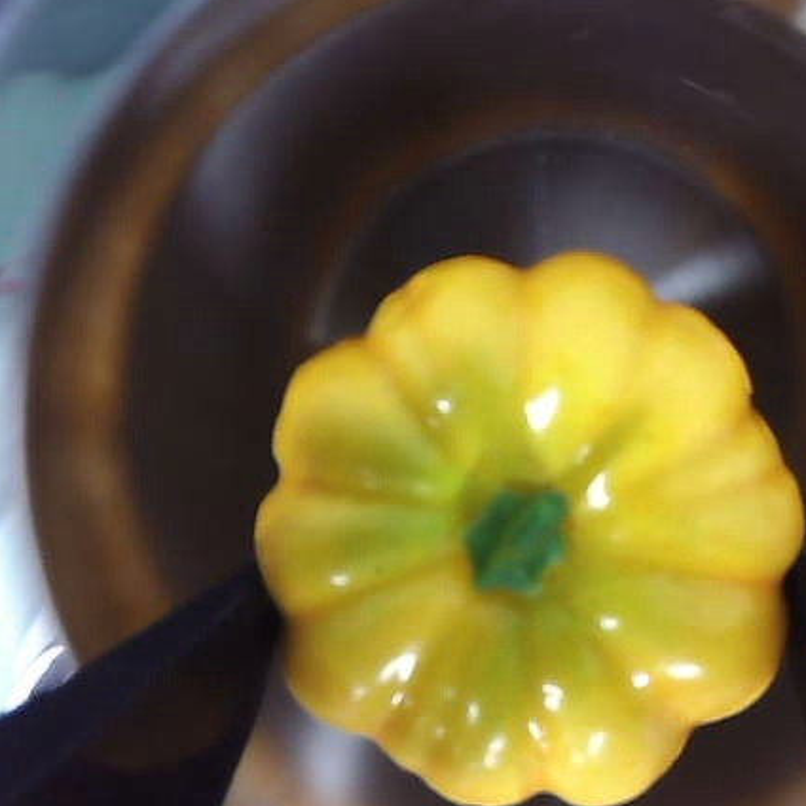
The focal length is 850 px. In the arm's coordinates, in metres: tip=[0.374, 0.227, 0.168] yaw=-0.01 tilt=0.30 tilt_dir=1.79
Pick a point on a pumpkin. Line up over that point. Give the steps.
Pumpkin: at (533, 528)
Going straight down, the gripper lands at: (534, 586)
Gap right in the picture ≈ 0.002 m
Gap up in the picture ≈ 0.015 m
Picture right, in the arm's axes = (cos(yaw), sin(yaw)) = (cos(-0.01), sin(-0.01)) = (1.000, -0.010)
Picture up, in the arm's axes = (-sin(yaw), cos(yaw)) = (0.010, 1.000)
Move = gap right × picture right + gap up × picture up = 0.002 × (1.000, -0.010) + 0.015 × (0.010, 1.000) = (0.002, 0.015) m
Target = tip + move = (0.374, 0.227) + (0.002, 0.015) = (0.376, 0.242) m
Length of the move = √(0.002² + 0.015²) = 0.015 m
Lined up already (within 0.02 m)? 0.015 < 0.02, so yes
